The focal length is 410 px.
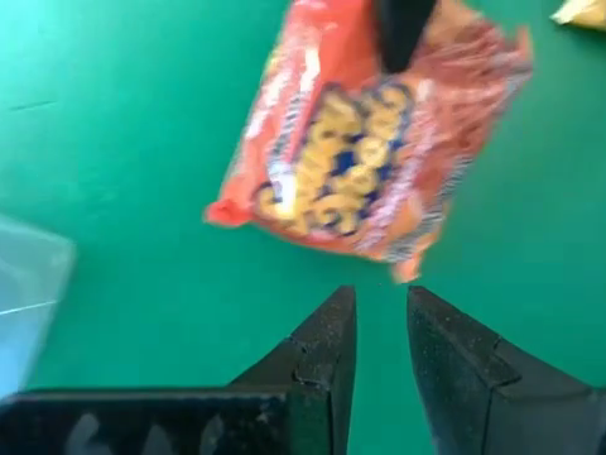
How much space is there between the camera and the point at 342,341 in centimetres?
7.2

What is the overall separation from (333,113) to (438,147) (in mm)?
50

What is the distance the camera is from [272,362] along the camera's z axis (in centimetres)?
6.7

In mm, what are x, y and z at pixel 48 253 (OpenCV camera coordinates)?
(-156, 16, 267)

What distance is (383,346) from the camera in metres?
0.228

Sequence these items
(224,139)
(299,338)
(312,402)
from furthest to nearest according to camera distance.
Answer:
(224,139) → (299,338) → (312,402)

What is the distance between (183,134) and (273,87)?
9.9 centimetres

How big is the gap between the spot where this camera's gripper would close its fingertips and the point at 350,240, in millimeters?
94

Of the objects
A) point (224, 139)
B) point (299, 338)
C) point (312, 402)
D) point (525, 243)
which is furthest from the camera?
point (224, 139)

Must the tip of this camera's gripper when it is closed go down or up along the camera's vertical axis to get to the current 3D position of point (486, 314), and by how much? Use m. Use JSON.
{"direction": "down", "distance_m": 0.029}

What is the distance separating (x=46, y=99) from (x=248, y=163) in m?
0.172

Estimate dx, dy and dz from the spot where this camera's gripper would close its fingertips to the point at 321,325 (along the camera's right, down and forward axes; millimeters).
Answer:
(-18, -1, -28)

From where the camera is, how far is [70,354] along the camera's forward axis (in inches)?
10.16

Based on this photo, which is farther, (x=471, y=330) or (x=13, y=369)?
(x=13, y=369)

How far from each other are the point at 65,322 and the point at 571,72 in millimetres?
339

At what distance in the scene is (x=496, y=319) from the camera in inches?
8.67

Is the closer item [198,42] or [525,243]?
[525,243]

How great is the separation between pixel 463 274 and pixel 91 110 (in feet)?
0.826

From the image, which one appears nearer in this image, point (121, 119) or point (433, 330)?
point (433, 330)

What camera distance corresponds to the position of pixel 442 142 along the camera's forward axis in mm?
179

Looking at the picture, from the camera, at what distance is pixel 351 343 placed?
8.1cm

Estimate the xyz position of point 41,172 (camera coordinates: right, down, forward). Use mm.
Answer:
(-164, -35, 274)

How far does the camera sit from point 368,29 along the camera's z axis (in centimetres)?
16.2

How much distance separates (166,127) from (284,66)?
0.378ft

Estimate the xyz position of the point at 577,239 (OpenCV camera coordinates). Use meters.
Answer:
(0.157, 0.007, 0.218)

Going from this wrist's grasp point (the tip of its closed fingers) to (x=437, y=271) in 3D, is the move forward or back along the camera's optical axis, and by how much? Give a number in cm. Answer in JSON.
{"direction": "forward", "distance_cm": 12.1}

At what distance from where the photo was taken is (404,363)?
22.5 cm
